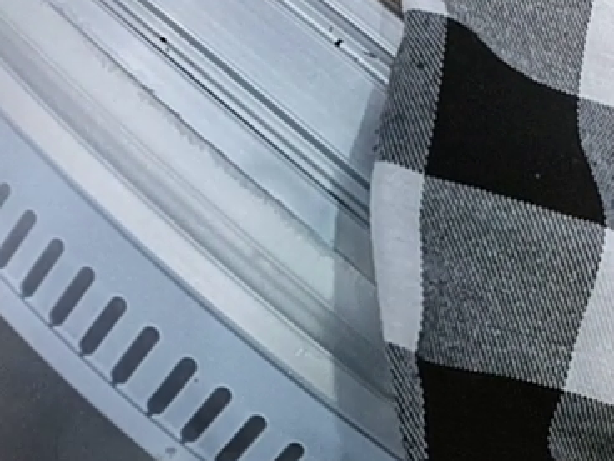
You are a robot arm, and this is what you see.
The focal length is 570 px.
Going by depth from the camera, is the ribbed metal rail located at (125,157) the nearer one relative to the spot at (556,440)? Nope.
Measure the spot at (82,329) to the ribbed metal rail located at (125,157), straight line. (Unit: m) That's roughly 0.044 metres.
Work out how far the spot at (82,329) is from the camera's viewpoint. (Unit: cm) 13.5 centimetres or so.
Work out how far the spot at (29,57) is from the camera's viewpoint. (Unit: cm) The camera is 13.8 centimetres from the spot at (29,57).
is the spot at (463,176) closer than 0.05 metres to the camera Nope.
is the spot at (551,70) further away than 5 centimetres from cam Yep.
